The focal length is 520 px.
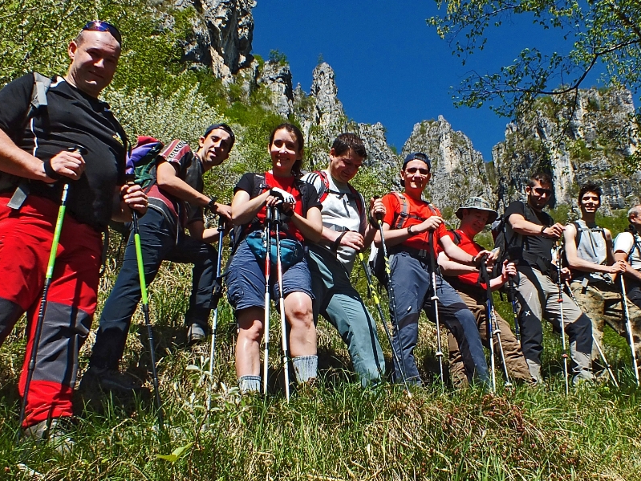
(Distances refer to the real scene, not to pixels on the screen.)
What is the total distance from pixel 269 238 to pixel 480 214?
3.15 m

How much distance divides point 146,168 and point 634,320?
6.56m

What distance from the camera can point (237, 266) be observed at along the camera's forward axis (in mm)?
4475

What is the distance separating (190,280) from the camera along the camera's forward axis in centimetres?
815

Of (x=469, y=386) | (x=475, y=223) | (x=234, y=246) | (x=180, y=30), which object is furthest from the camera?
(x=180, y=30)

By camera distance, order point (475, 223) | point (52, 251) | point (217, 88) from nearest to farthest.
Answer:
1. point (52, 251)
2. point (475, 223)
3. point (217, 88)

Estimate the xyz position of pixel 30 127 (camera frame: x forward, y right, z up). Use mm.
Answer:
(3509, -1778, 699)

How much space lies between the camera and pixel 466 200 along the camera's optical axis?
685 cm

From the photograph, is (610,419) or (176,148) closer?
(610,419)

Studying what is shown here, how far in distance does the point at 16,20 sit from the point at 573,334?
859 centimetres

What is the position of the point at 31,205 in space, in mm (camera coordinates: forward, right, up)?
(3339, -1694, 200)

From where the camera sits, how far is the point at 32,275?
3246mm

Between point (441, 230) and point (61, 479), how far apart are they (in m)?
4.55

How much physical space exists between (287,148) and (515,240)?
3533 mm

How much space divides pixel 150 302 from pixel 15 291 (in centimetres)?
358

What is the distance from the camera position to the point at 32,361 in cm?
315

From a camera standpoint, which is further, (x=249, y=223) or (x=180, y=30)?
(x=180, y=30)

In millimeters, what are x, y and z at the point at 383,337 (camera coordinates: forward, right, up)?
(6932, 868, -1309)

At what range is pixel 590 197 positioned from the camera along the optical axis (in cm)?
707

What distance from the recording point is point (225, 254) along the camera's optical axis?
6512mm

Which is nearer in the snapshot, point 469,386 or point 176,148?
point 469,386

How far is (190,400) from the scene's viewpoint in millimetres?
3108

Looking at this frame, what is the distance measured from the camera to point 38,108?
3.53 m
